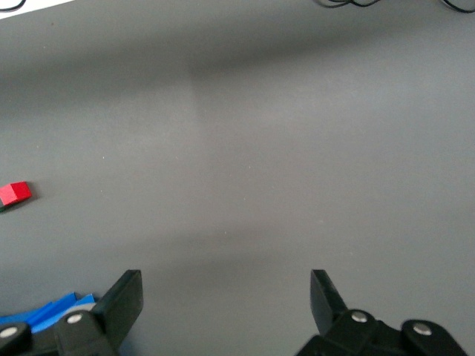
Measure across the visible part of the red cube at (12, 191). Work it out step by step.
Physical size ~ 4.2 cm
Edges: (9, 184), (17, 203)
Size in pixels = sqrt((17 - 9)**2 + (203 - 184)**2) = 21 px
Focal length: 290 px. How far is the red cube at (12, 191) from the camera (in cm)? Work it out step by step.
Distance = focal length * physical size / size in pixels = 290 * 4.2 / 21 = 58.0 cm
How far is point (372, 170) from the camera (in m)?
0.543
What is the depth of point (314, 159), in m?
0.550
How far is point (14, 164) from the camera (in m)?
0.611
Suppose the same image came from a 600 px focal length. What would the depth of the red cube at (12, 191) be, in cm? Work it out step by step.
Distance = focal length * physical size / size in pixels = 600 * 4.2 / 21 = 120.0 cm
